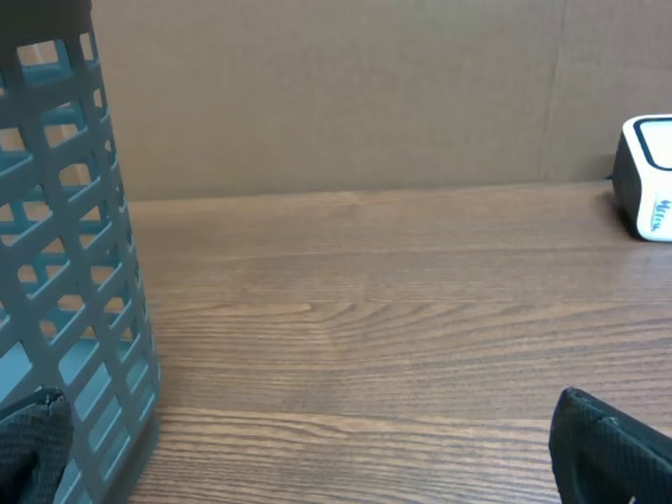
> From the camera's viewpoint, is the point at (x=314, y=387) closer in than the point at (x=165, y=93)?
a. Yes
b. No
a
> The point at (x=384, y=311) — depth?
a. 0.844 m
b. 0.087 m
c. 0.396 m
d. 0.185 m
c
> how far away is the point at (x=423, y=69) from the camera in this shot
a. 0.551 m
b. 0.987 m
a
